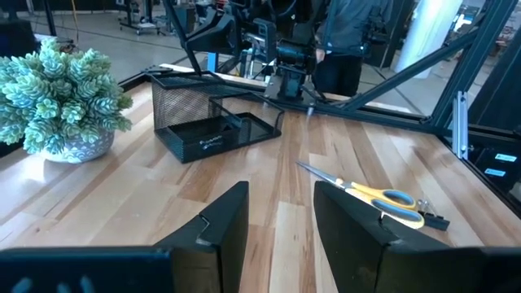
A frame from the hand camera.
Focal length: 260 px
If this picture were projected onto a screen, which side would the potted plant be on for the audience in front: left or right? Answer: Left
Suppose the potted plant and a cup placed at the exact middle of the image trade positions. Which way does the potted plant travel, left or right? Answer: Right
